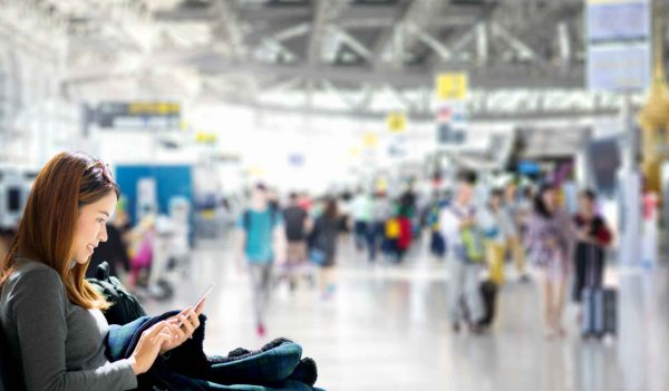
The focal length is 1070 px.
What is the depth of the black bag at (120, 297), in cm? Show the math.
Opposite edges: (99, 263), (129, 323)
Real size: about 17.3 cm
Apparent size = sqrt((129 - 99)^2 + (323 - 263)^2) = 67 px
Distance from the camera = focal length * real size / apparent size = 1070 * 17.3 / 67 = 276.3 cm
